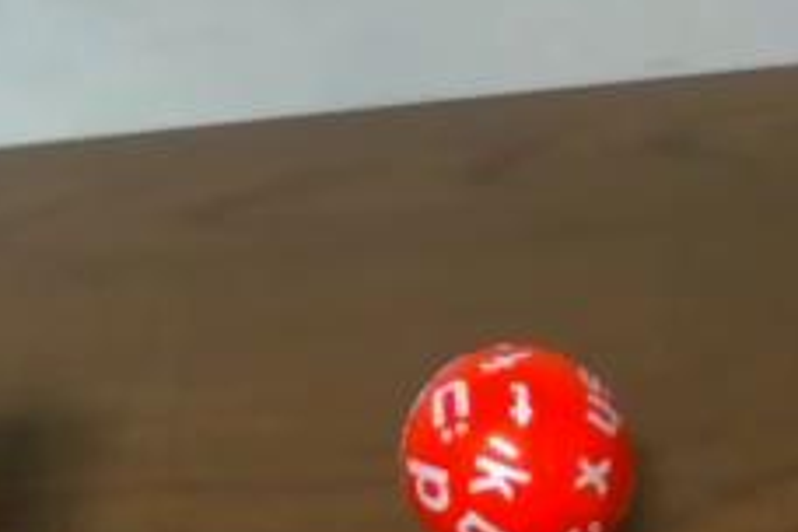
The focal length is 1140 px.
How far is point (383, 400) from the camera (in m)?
0.398
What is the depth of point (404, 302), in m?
0.449
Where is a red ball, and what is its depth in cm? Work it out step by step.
Location: (516, 446)
Edges: (407, 460), (631, 460)
Apparent span = 631 - 407 = 224 px
Real span ≈ 5.8 cm
Depth = focal length × real span / apparent span = 1140 × 5.8 / 224 = 29.5 cm
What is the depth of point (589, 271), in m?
0.450
